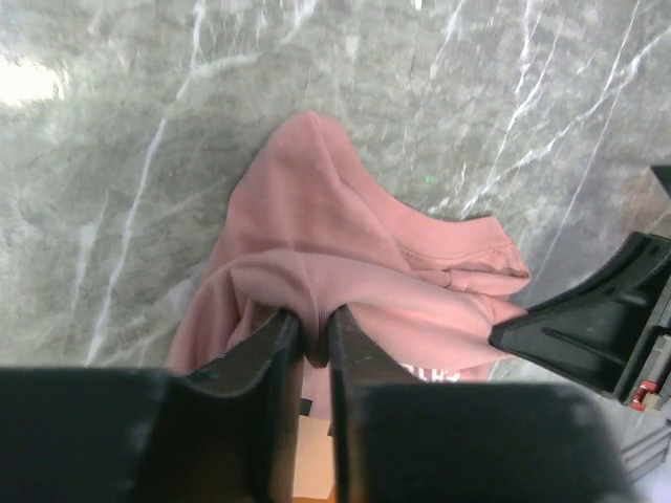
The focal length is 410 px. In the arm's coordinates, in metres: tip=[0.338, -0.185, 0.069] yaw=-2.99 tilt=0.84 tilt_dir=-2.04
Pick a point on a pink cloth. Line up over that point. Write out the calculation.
Pink cloth: pixel (316, 240)
Spot straight below the gripper: (317, 302)
Error right in the picture ≈ 0.018 m
Error up in the picture ≈ 0.016 m
Picture right, in the arm's axes = (cos(yaw), sin(yaw)) = (cos(-2.99), sin(-2.99)) = (-0.989, -0.151)
Picture up, in the arm's axes = (-sin(yaw), cos(yaw)) = (0.151, -0.989)
Move = error right · picture right + error up · picture up = 0.018 · (-0.989, -0.151) + 0.016 · (0.151, -0.989) = (-0.015, -0.019) m
New position = tip + move = (0.338, -0.185) + (-0.015, -0.019) = (0.323, -0.204) m
Distance to move = √((-0.015)² + (-0.019)²) = 0.024 m
Lined up already (within 0.02 m)? 0.024 ≥ 0.02, so no
